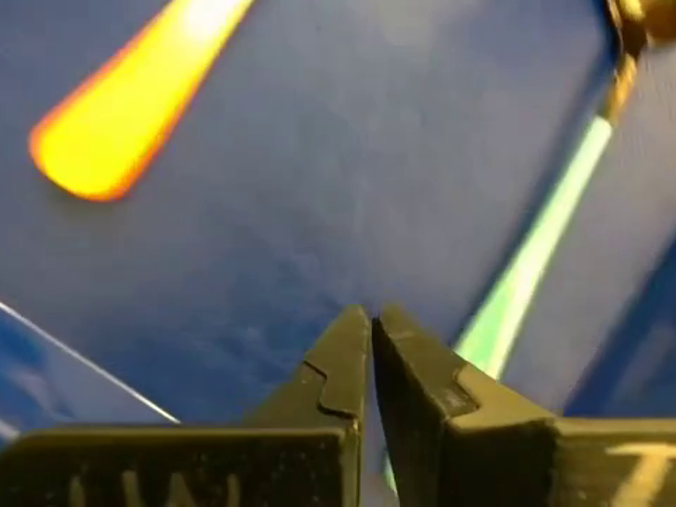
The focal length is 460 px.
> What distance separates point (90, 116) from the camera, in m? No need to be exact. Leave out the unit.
0.11
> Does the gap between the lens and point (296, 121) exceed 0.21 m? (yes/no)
No
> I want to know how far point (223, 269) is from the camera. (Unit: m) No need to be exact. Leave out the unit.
0.11
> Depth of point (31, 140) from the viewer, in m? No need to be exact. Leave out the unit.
0.11
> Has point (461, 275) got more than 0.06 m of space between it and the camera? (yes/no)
Yes
